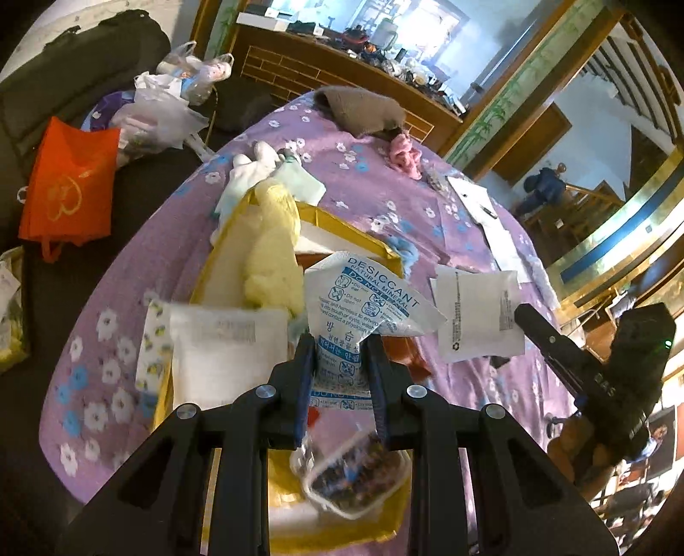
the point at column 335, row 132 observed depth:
463 mm
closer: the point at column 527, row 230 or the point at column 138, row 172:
the point at column 138, row 172
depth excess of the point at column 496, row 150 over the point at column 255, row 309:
916 mm
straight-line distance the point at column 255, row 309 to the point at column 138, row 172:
781 mm
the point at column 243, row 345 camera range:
156 mm
